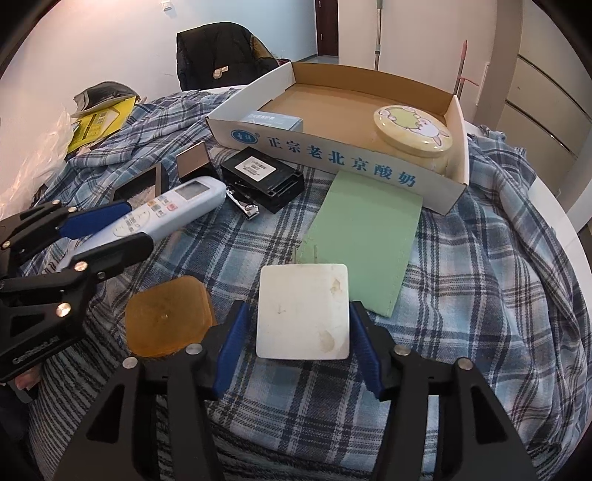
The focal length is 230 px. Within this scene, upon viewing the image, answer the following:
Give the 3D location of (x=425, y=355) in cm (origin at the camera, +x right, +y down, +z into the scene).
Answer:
(7.6, 6.3, 10.6)

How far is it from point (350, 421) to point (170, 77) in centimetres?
217.0

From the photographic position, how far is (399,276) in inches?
5.12

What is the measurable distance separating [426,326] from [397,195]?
9.5cm

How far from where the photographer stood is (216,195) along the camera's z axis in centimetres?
15.0

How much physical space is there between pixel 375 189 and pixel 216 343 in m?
0.146

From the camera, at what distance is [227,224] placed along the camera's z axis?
167 millimetres

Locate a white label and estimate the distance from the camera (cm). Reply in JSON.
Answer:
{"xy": [261, 173], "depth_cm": 16.9}

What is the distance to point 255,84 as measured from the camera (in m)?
0.227

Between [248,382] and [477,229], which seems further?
[477,229]

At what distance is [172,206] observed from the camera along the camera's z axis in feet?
0.443

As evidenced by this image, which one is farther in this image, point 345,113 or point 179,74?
point 179,74

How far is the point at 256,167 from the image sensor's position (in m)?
0.174

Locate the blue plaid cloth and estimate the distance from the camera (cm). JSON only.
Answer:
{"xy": [481, 259], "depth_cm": 12.3}

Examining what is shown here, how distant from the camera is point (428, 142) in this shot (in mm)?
132

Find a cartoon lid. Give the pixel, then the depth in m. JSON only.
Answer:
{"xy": [413, 129], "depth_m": 0.138}

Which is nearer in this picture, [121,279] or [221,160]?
[121,279]

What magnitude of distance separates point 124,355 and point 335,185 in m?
0.196

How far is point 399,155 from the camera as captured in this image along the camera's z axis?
0.460 feet

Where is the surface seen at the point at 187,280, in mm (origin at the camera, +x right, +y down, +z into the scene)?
(-65, 20, 126)
